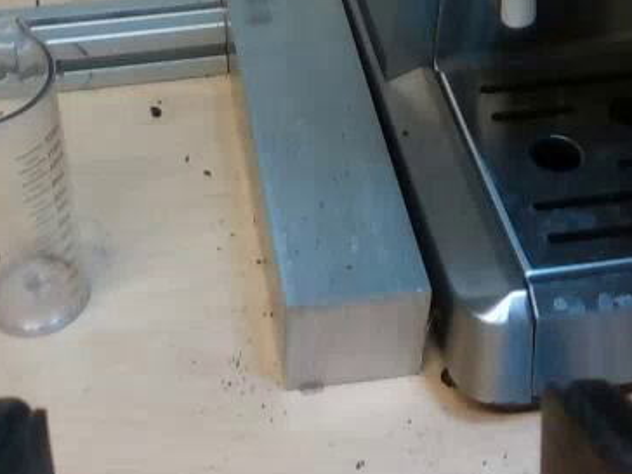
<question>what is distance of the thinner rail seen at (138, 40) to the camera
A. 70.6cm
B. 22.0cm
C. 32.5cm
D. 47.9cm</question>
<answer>D</answer>
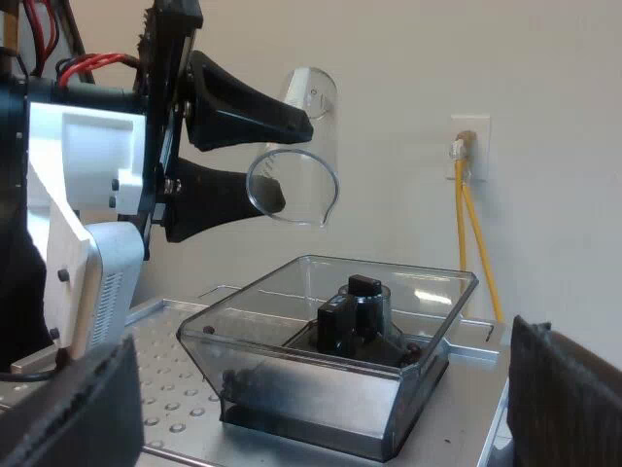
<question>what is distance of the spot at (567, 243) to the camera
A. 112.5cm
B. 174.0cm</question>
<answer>A</answer>
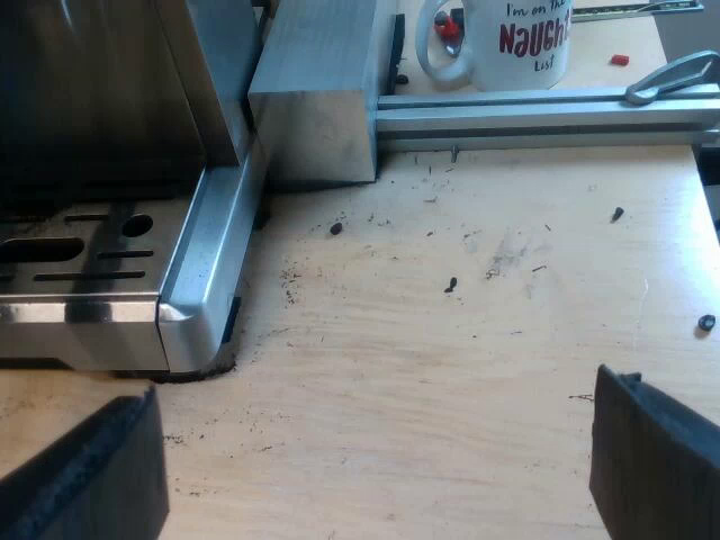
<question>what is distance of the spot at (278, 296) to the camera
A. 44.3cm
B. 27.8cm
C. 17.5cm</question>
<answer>A</answer>
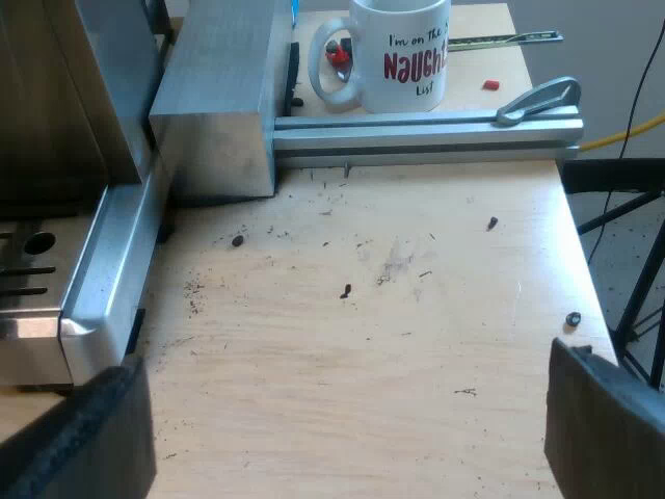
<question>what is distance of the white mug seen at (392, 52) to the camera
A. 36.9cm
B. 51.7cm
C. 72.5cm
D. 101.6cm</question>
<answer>B</answer>
